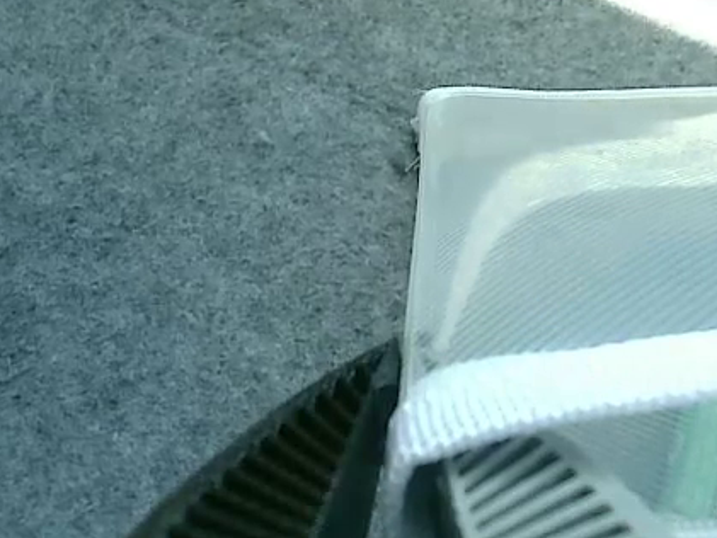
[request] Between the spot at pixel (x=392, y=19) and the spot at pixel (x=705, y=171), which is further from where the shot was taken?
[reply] the spot at pixel (x=392, y=19)
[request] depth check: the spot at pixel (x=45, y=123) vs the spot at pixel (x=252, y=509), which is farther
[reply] the spot at pixel (x=45, y=123)
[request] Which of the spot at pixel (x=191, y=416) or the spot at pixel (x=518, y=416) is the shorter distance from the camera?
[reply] the spot at pixel (x=518, y=416)
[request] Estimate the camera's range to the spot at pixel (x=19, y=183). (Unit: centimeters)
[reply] approximately 30.3 centimetres
